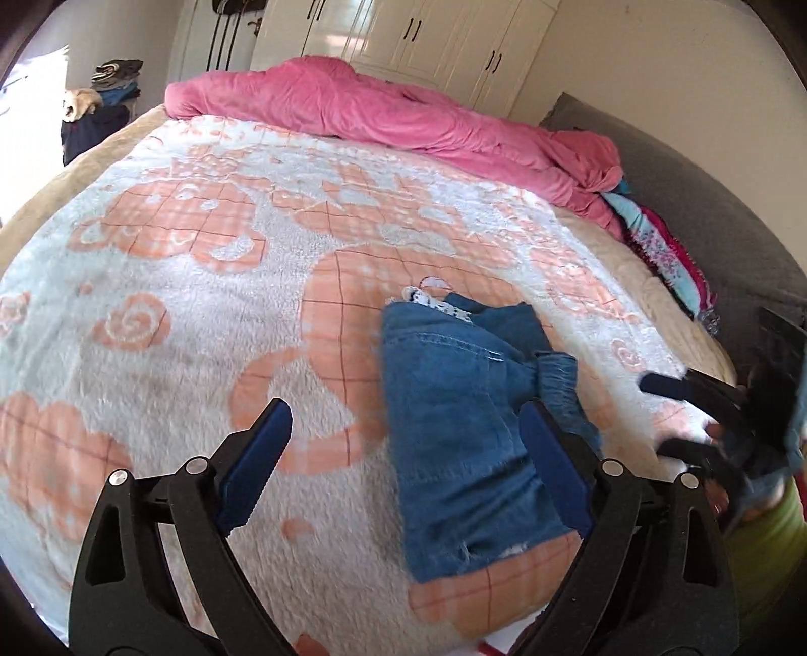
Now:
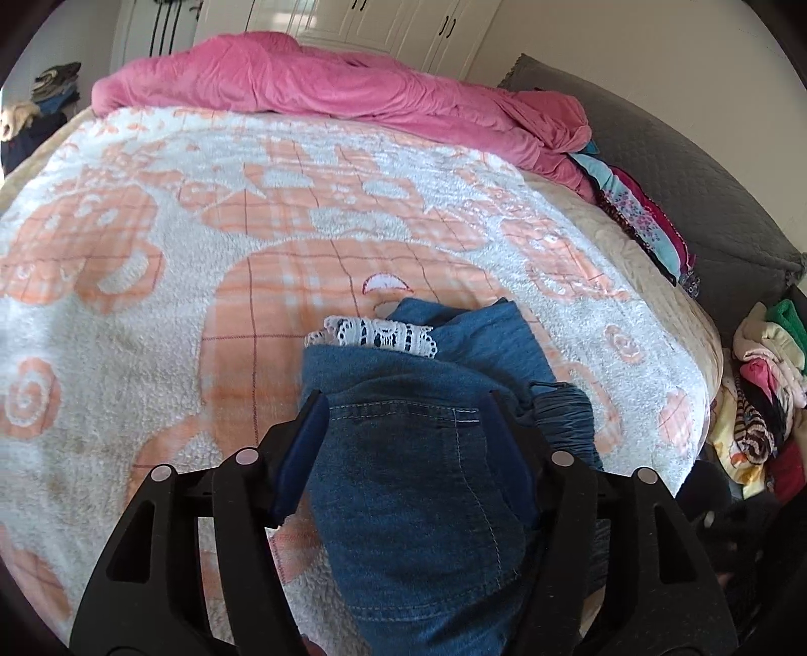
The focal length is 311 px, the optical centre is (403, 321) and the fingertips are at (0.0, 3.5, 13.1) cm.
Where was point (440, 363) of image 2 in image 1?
[475, 329]
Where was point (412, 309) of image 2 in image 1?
[456, 300]
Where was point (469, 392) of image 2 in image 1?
[494, 349]
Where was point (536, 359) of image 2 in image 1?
[543, 343]
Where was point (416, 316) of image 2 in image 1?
[459, 305]
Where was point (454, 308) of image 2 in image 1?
[486, 305]
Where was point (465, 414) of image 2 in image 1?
[494, 354]
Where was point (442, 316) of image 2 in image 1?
[476, 308]
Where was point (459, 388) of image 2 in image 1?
[490, 343]
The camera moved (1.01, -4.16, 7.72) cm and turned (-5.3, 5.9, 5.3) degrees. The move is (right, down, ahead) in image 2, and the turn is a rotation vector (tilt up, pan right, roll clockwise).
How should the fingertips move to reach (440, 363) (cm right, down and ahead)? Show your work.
Match in image 1: (475, 329)
Lens distortion: small
Corrected for the turn = (475, 329) rotated by (5.3, -5.9, -5.3) degrees = (441, 295)
Shift in y = 295 - 363 = -68 px
Pixels from centre = 295 - 321 = -26 px
Depth = (focal length * move down - pixels from centre * move ahead) / shift = (311 * (-4.16) - (-26) * 7.72) / (-68) = (-1293.76 - (-200.72)) / (-68) = -1093.04 / (-68) = 16.1 cm
Right of the camera = (x - centre x) * depth / focal length = (440 - 403) * 16.1 / 311 = 1.9 cm
Down from the camera = (y - centre y) * depth / focal length = (363 - 321) * 16.1 / 311 = 2.2 cm
From the fingertips = (right, down, depth) - fingertips = (1.9, 2.2, 16.1) - (0.0, 3.5, 13.1) = (1.9, -1.3, 3.0) cm
Would closing now pinch that exact spot? no
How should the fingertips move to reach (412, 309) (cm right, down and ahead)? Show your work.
Match in image 1: (456, 300)
Lens distortion: small
Corrected for the turn = (456, 300) rotated by (5.3, -5.9, -5.3) degrees = (420, 268)
Shift in y = 268 - 309 = -41 px
Pixels from centre = 268 - 321 = -53 px
Depth = (focal length * move down - pixels from centre * move ahead) / shift = (311 * (-4.16) - (-53) * 7.72) / (-41) = (-1293.76 - (-409.16)) / (-41) = -884.6 / (-41) = 21.6 cm
Right of the camera = (x - centre x) * depth / focal length = (412 - 403) * 21.6 / 311 = 0.6 cm
Down from the camera = (y - centre y) * depth / focal length = (309 - 321) * 21.6 / 311 = -0.8 cm
From the fingertips = (right, down, depth) - fingertips = (0.6, -0.8, 21.6) - (0.0, 3.5, 13.1) = (0.6, -4.3, 8.5) cm
Would closing now pinch that exact spot? no
